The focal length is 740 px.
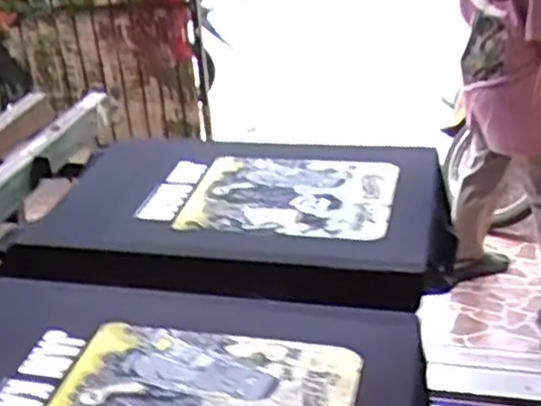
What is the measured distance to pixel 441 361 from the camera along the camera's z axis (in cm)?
216.9

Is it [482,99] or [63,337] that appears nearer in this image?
[63,337]

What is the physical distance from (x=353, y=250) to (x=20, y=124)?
0.756 meters

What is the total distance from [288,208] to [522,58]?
1070 mm

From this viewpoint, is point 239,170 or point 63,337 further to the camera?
point 239,170

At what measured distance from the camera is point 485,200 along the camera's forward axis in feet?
8.487

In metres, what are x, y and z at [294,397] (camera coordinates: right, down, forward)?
(0.025, 0.203, 0.773)

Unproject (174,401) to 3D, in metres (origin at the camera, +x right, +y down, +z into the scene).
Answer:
(-0.101, 0.211, 0.780)

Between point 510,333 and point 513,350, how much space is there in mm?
92

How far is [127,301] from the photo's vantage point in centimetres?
92.4

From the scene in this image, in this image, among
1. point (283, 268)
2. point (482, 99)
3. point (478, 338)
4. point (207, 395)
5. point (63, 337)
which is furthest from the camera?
point (478, 338)

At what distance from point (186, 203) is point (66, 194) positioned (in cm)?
33.5

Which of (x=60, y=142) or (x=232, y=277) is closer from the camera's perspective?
(x=232, y=277)

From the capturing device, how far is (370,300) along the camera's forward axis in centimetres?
109.2

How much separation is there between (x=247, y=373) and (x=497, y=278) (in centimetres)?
198.7

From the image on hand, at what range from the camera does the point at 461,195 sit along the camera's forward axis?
2518 millimetres

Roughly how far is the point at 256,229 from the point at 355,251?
15.1cm

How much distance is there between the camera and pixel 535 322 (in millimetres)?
2294

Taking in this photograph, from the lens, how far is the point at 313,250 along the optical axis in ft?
3.504

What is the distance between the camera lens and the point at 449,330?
7.576 ft

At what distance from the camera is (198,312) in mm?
906

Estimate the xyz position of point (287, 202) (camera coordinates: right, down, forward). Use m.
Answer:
(0.027, -0.001, 1.156)

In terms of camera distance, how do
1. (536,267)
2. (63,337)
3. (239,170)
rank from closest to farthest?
(63,337)
(239,170)
(536,267)
